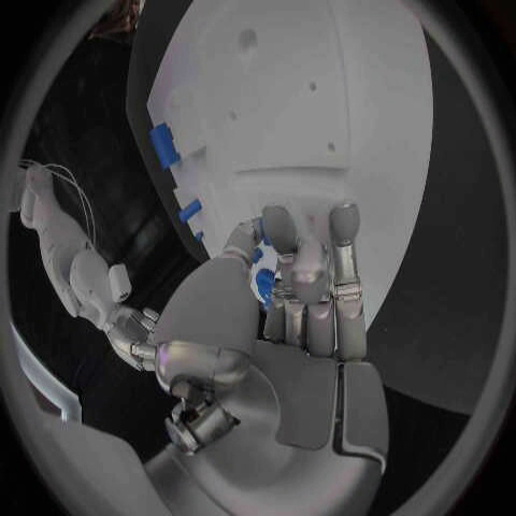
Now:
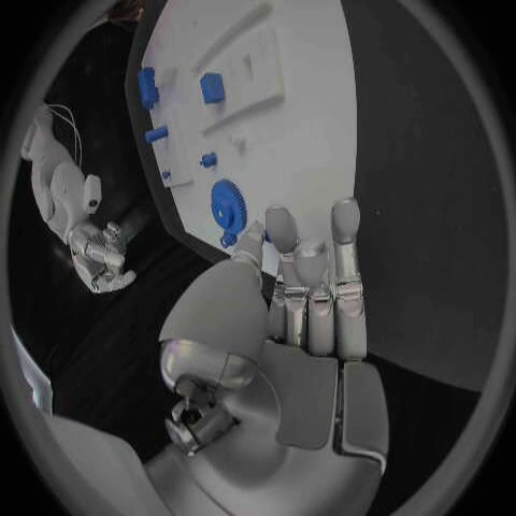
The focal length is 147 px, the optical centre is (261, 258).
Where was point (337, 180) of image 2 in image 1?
[369, 310]
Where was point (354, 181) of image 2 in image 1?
[381, 313]
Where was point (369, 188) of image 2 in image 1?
[390, 318]
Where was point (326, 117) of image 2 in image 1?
[373, 281]
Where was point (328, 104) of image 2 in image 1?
[378, 274]
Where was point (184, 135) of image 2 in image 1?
[221, 216]
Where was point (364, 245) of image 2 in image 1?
[380, 338]
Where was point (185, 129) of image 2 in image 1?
[223, 212]
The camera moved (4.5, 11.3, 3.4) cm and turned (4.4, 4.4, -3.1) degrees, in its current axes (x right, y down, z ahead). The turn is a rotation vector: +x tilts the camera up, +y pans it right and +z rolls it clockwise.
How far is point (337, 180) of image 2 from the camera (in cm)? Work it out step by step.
In image 1: (369, 310)
Lens distortion: too large to triangulate
Depth by eye: about 10.3 cm
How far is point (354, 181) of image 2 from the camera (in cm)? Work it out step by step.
In image 1: (381, 313)
Lens distortion: too large to triangulate
Depth by eye: about 9.6 cm
